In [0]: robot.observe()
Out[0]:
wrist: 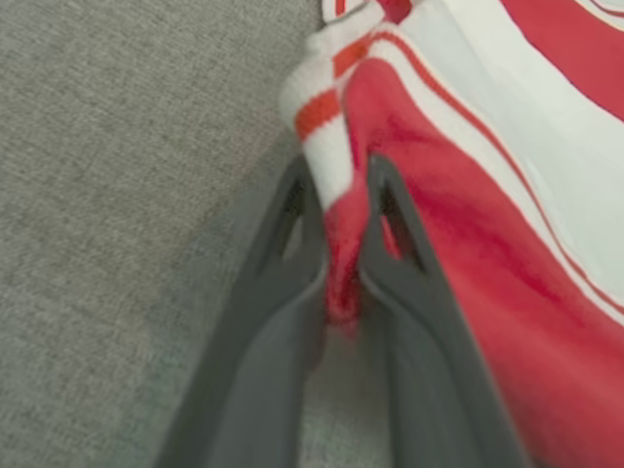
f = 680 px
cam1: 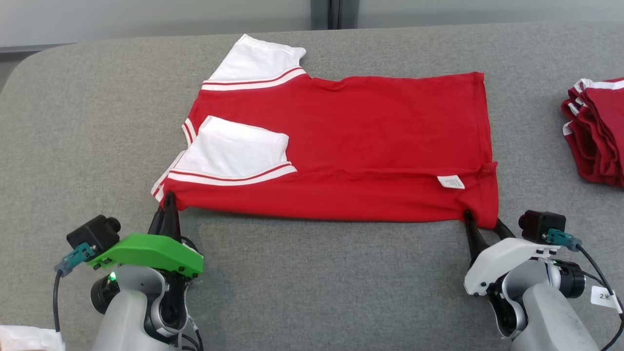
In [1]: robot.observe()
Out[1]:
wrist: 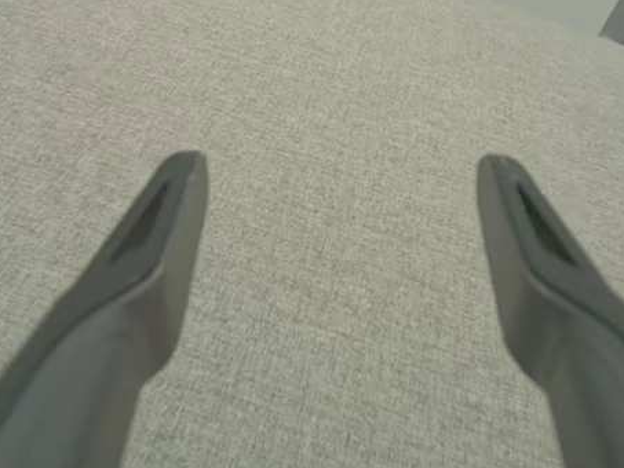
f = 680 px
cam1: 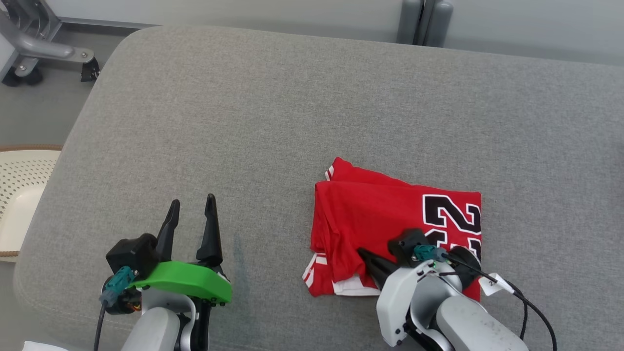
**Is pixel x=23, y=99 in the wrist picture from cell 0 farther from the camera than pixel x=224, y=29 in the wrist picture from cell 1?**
no

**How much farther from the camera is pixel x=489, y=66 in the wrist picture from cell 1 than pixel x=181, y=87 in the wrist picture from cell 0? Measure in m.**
0.167

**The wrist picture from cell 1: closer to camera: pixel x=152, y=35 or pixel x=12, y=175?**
pixel x=12, y=175

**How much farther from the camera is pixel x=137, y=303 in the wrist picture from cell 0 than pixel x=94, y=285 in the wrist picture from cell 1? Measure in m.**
0.062

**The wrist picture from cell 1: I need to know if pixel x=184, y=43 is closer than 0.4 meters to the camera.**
yes

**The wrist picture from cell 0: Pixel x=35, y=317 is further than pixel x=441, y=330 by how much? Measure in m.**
0.057

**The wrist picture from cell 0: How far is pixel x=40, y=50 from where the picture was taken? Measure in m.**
0.153

